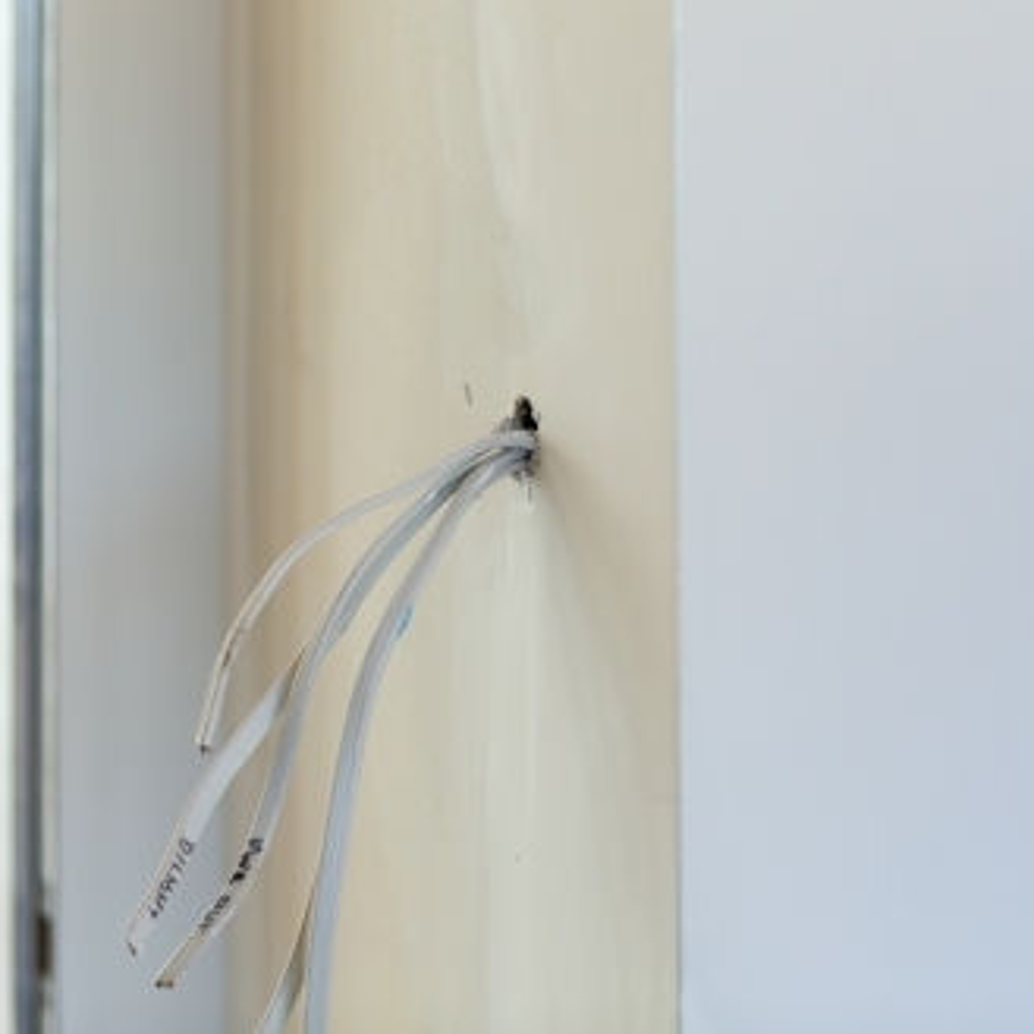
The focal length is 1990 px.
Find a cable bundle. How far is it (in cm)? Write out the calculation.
Position in the image: (293, 711)
Edge pixels: (174, 982), (520, 403)
Apparent span = sqrt((520 - 174)^2 + (982 - 403)^2) = 675 px
Physical span ≈ 24.1 cm
Distance from the camera = focal length * physical span / apparent span = 1990 * 24.1 / 675 = 71.1 cm
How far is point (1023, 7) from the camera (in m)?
0.633
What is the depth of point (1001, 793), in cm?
63.0
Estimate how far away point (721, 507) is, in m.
0.610
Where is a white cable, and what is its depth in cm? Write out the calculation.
Position in the image: (284, 765)
Edge pixels: (165, 985), (517, 432)
Apparent span = sqrt((517 - 165)^2 + (985 - 432)^2) = 656 px
Physical span ≈ 23.4 cm
Distance from the camera = focal length * physical span / apparent span = 1990 * 23.4 / 656 = 71.0 cm
